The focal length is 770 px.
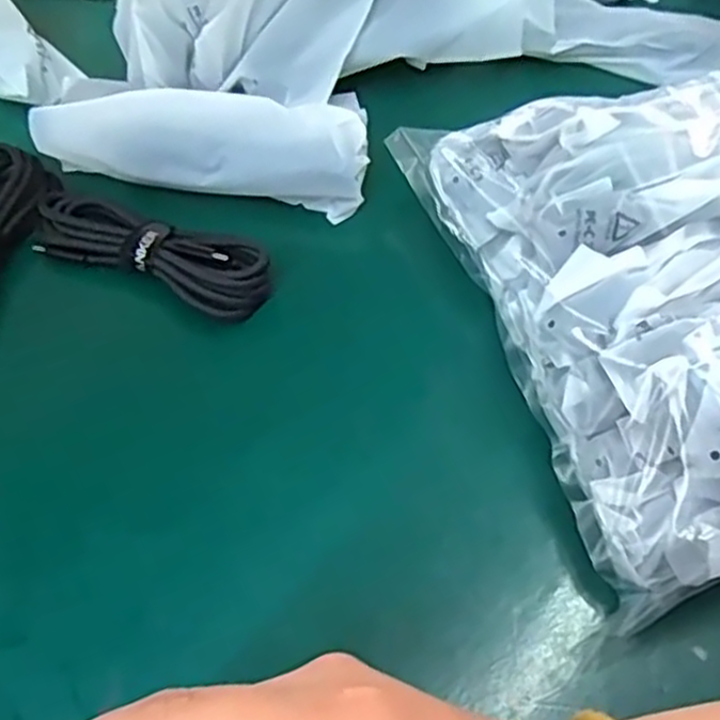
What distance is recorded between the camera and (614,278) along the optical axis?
26.8 centimetres

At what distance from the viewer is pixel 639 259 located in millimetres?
269

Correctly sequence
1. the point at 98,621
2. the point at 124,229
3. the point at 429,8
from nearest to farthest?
the point at 98,621
the point at 124,229
the point at 429,8

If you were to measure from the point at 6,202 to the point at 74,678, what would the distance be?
0.21 m

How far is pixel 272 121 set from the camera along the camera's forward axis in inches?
13.77

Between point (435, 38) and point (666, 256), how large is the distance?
20.0 cm

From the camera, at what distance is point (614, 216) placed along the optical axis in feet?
0.92

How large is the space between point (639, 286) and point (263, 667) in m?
0.18

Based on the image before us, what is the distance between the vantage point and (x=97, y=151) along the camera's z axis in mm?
357

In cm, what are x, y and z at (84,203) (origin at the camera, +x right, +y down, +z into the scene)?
(-12.8, -7.3, 35.7)

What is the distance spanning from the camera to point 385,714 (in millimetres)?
143

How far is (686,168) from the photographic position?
283 millimetres

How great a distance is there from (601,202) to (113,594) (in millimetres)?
227

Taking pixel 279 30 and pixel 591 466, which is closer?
pixel 591 466

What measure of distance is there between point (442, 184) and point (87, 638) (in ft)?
0.74

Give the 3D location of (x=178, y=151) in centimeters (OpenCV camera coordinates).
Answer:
(-8.3, -9.6, 35.5)

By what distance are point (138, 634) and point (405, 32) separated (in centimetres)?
31.9

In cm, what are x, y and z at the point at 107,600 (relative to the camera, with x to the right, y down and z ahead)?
(-9.0, 8.6, 27.5)

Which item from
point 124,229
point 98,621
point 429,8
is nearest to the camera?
point 98,621

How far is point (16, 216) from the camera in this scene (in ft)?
1.15

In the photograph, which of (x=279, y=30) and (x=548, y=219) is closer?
(x=548, y=219)

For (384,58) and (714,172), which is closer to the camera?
(714,172)

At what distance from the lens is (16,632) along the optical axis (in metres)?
0.27
